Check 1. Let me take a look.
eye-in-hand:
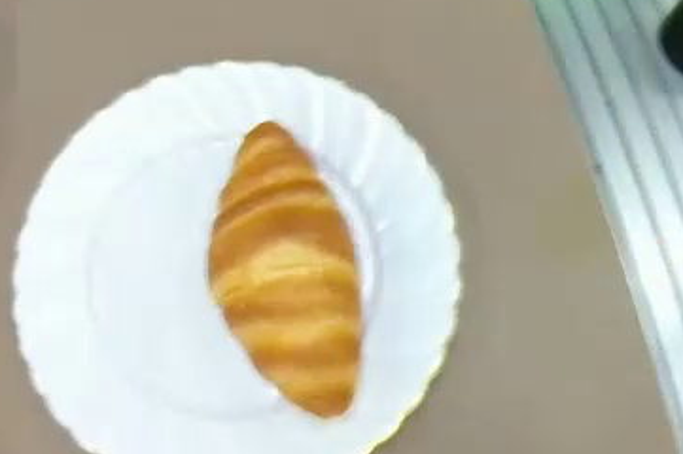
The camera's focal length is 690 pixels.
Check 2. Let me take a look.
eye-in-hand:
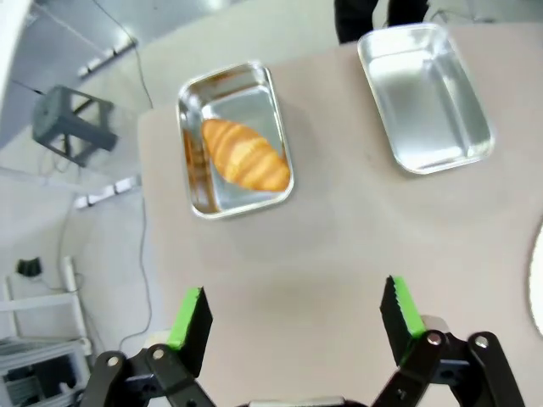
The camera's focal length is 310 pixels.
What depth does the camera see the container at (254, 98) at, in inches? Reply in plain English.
Measured from the camera, the container at (254, 98) is 15.6 in away.
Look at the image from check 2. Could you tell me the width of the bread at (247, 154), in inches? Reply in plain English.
The real-world width of the bread at (247, 154) is close to 2.6 in.
